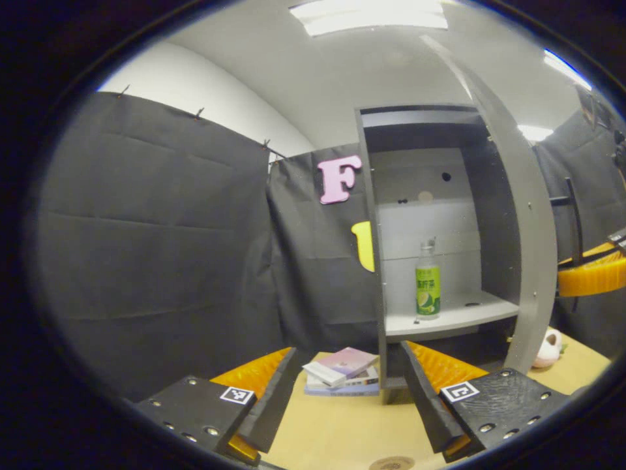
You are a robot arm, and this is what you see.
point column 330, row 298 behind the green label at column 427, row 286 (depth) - 63.0 cm
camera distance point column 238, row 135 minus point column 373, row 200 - 73.0 cm
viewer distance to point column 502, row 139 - 29.8 cm
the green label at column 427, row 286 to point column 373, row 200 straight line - 28.1 cm
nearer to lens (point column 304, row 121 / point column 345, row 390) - point column 345, row 390
